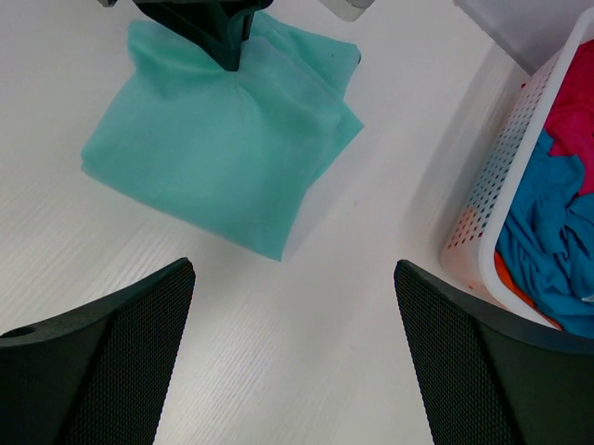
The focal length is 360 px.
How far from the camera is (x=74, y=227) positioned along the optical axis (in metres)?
0.299

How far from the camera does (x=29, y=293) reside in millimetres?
284

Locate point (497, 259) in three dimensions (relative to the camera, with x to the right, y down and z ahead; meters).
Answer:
(0.189, 0.035, 0.342)

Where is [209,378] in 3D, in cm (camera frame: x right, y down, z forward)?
(-7.7, 13.6, 31.4)

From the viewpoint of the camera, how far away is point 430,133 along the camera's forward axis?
417 mm

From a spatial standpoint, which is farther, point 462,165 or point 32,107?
point 462,165

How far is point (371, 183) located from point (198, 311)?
0.215 meters

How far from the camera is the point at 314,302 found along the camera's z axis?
0.350 meters

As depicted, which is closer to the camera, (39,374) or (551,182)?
(39,374)

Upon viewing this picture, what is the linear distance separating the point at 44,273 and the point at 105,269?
0.045 metres

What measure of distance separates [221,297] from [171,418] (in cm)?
10.7

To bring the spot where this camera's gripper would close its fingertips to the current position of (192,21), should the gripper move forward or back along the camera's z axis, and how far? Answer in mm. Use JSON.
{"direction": "forward", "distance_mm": 64}

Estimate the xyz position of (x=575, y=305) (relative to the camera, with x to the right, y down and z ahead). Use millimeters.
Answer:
(269, 81, 349)

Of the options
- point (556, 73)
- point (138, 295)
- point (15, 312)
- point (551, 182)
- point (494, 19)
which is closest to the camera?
point (138, 295)

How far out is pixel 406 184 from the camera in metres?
0.399

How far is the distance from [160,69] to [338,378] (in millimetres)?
328

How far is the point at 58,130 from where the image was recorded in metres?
0.305

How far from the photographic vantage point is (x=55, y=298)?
0.288m

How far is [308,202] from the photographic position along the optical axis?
14.24 inches

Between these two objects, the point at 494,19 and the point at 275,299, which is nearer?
the point at 275,299

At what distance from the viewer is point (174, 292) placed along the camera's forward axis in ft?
0.413

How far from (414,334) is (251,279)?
22.9 centimetres

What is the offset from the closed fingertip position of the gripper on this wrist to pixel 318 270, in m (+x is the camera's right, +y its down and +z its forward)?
(0.023, 0.029, 0.207)

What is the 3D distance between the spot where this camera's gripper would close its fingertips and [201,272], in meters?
0.195

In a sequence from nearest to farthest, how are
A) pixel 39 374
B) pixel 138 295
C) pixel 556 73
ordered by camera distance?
1. pixel 39 374
2. pixel 138 295
3. pixel 556 73

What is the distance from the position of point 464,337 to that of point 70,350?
85 mm

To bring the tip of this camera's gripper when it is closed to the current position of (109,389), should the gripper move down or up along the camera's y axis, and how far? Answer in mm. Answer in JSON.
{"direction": "down", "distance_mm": 21}
